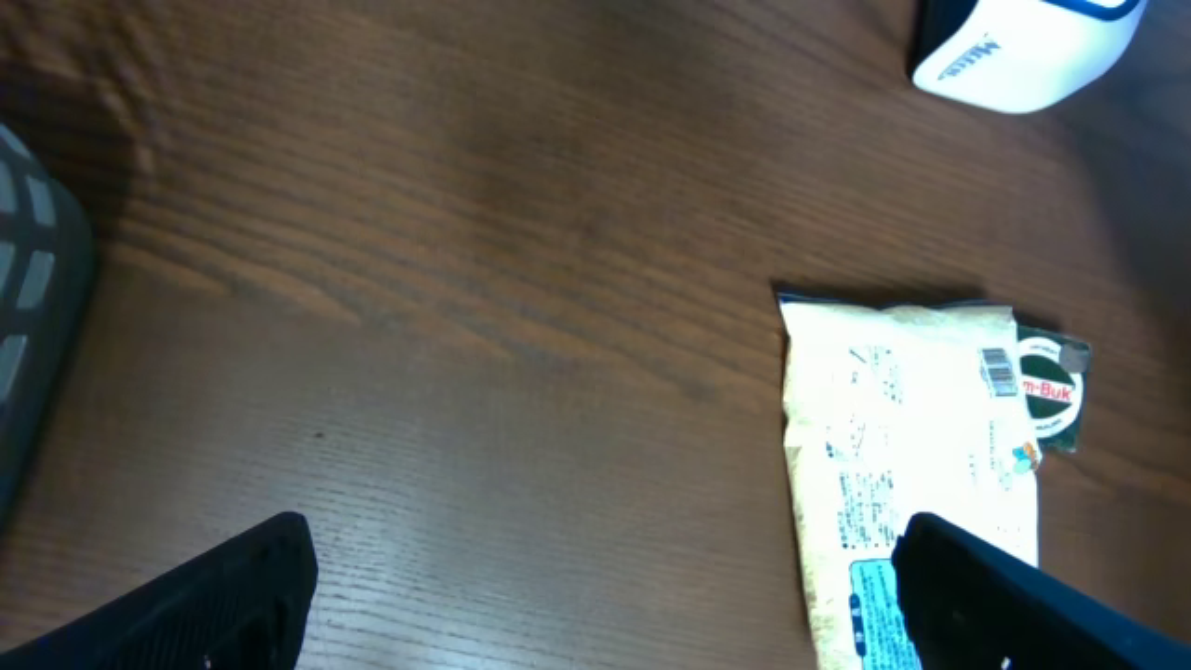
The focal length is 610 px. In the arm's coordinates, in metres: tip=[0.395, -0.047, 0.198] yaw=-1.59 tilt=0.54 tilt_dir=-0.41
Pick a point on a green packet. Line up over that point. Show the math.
Green packet: at (1056, 354)
Spot straight below the gripper: (504, 420)
Error right in the picture ≈ 0.297 m
Error up in the picture ≈ 0.036 m
Picture right, in the arm's axes = (cos(yaw), sin(yaw)) = (cos(-1.59), sin(-1.59)) = (-0.019, -1.000)
Picture up, in the arm's axes = (-sin(yaw), cos(yaw)) = (1.000, -0.019)
Move = error right × picture right + error up × picture up = 0.297 × (-0.019, -1.000) + 0.036 × (1.000, -0.019) = (0.030, -0.298) m
Goal = tip + move = (0.395, -0.047) + (0.030, -0.298) = (0.425, -0.345) m
Length of the move = √(0.030² + (-0.298)²) = 0.300 m
Lined up before the move (within 0.02 m)? 0.300 ≥ 0.02, so no
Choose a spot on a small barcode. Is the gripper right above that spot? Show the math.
Small barcode: at (998, 365)
Spot straight below the gripper: (504, 420)
Error right in the picture ≈ 0.237 m
Error up in the picture ≈ 0.030 m
Picture right, in the arm's axes = (cos(yaw), sin(yaw)) = (cos(-1.59), sin(-1.59)) = (-0.019, -1.000)
Picture up, in the arm's axes = (-sin(yaw), cos(yaw)) = (1.000, -0.019)
Move = error right × picture right + error up × picture up = 0.237 × (-0.019, -1.000) + 0.030 × (1.000, -0.019) = (0.025, -0.238) m
Goal = tip + move = (0.395, -0.047) + (0.025, -0.238) = (0.420, -0.285) m
Length of the move = √(0.025² + (-0.238)²) = 0.239 m
Lined up (within 0.02 m)? 0.239 ≥ 0.02, so no
